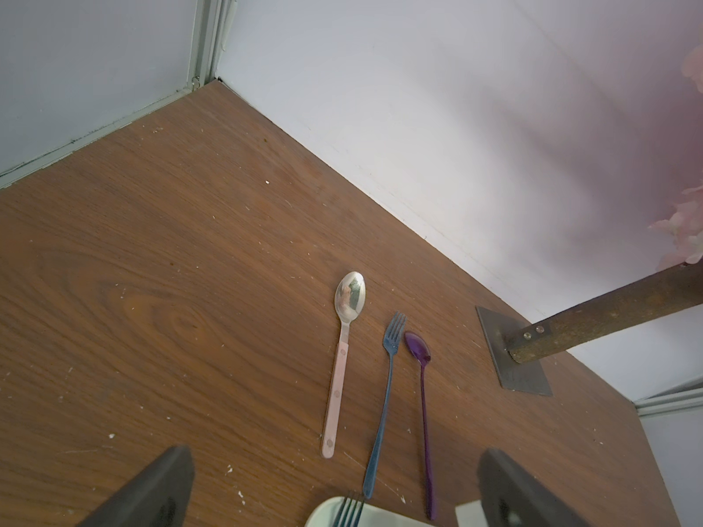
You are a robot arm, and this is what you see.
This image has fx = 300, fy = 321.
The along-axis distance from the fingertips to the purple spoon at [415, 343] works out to 28.1 cm.
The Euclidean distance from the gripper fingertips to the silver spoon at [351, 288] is 30.1 cm.
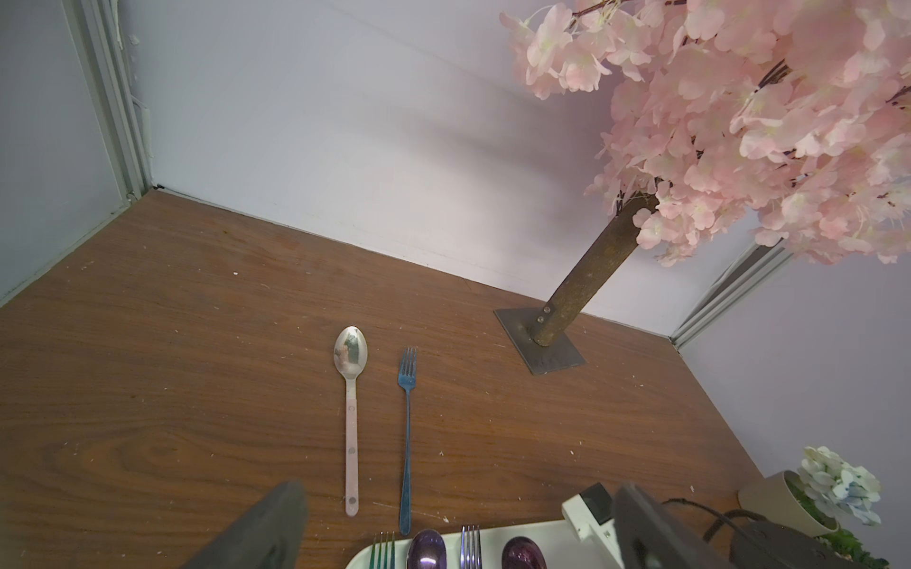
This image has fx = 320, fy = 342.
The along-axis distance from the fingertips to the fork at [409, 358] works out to 32.7 cm.
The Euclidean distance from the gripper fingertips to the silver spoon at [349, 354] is 34.5 cm.
